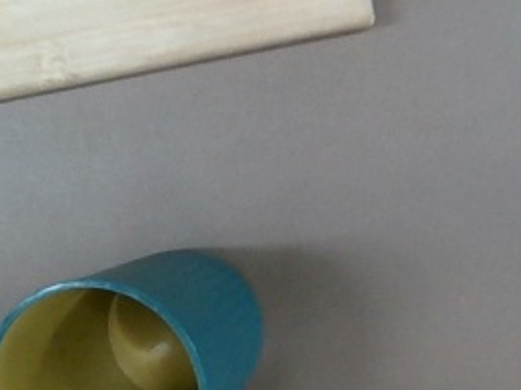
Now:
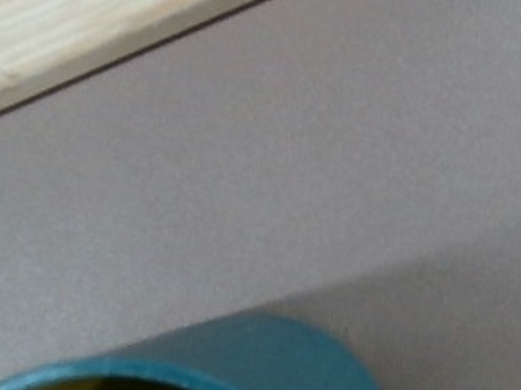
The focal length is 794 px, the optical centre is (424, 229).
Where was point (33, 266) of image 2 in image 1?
[67, 183]
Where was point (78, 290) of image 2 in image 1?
[92, 203]
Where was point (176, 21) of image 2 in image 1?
[175, 62]
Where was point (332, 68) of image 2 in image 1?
[263, 105]
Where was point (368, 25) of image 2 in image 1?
[289, 84]
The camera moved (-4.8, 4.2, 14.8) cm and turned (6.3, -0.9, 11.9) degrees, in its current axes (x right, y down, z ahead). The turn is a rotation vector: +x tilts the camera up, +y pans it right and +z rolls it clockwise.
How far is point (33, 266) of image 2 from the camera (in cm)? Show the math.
Same point in image 1: (67, 183)
Lens distortion: small
Corrected for the turn = (67, 183) rotated by (-6.3, 0.9, -11.9) degrees = (87, 343)
Parallax in y = 343 - 266 = 77 px
Pixels from centre = 343 - 229 = 114 px
Depth = (focal length · move down - pixels from centre · move ahead) / parallax = (794 · 4.2 - 114 · 14.8) / 77 = (3334.8 - 1687.2) / 77 = 1647.6 / 77 = 21.4 cm
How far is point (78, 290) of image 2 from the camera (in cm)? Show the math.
Same point in image 1: (92, 203)
Lens distortion: small
Corrected for the turn = (92, 203) rotated by (-6.3, 0.9, -11.9) degrees = (115, 358)
Parallax in y = 358 - 290 = 68 px
Pixels from centre = 358 - 229 = 129 px
Depth = (focal length · move down - pixels from centre · move ahead) / parallax = (794 · 4.2 - 129 · 14.8) / 68 = (3334.8 - 1909.2) / 68 = 1425.6 / 68 = 21.0 cm
